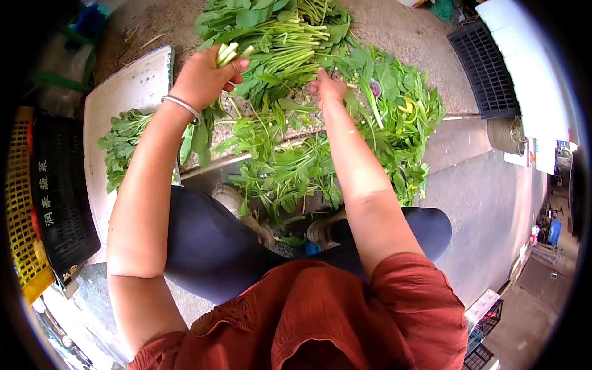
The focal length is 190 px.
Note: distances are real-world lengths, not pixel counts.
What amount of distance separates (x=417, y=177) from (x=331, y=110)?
42.4cm

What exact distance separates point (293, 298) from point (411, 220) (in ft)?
1.014

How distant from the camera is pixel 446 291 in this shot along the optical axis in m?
0.131

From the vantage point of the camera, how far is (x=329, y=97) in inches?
13.75

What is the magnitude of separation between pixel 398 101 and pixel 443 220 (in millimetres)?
323

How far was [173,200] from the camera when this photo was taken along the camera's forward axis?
0.226 m

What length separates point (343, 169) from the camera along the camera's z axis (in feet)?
1.045

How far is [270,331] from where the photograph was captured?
15.8cm

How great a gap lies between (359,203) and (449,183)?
883 millimetres

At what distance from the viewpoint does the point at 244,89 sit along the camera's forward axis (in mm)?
393

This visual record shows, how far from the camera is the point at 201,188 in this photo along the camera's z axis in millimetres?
631

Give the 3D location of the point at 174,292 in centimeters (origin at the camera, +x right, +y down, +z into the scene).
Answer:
(-61.7, 49.8, 70.9)

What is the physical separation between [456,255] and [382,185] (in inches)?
46.99

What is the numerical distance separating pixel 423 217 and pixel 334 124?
0.278 meters

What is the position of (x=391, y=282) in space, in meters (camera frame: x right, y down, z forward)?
(0.103, 0.097, 0.174)

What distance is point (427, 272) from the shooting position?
0.159 m

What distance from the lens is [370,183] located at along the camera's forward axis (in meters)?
0.284

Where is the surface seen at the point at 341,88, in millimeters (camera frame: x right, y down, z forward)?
(98, -231, 364)
